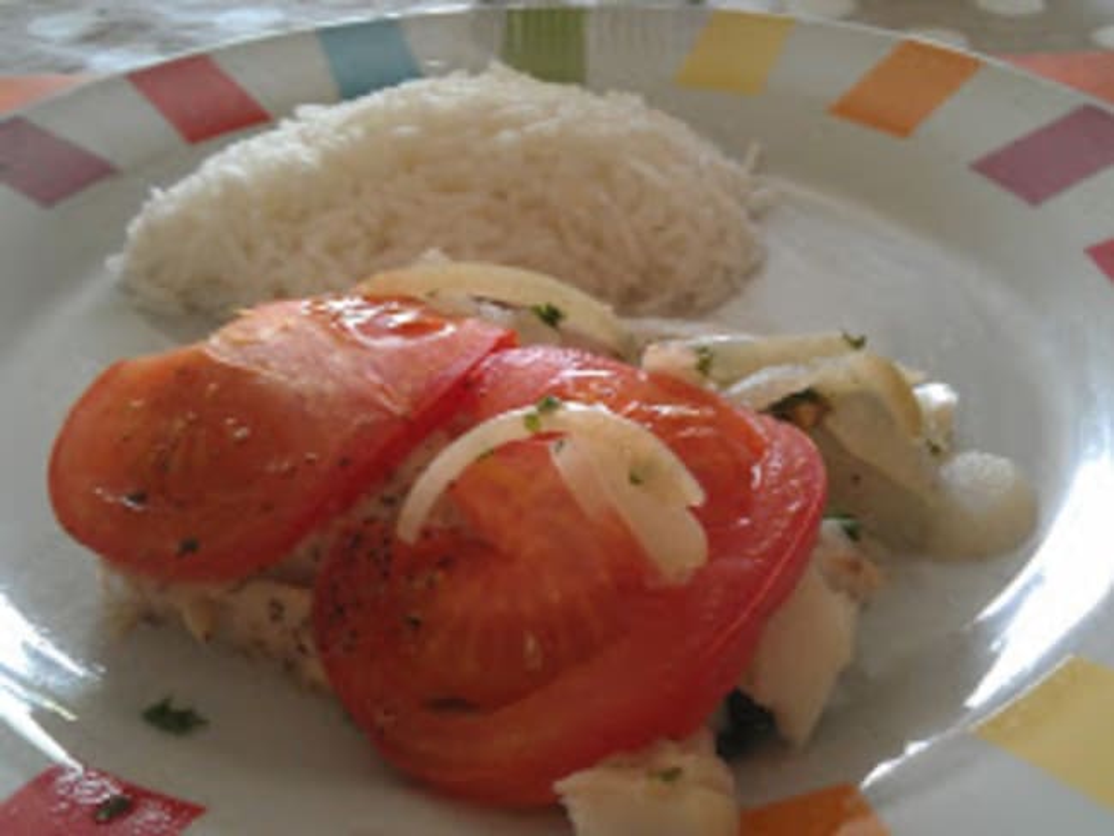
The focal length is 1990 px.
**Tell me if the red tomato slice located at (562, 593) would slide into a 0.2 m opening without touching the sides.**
yep

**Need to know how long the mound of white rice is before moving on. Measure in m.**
0.12 m

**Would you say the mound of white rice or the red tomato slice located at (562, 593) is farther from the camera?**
the mound of white rice

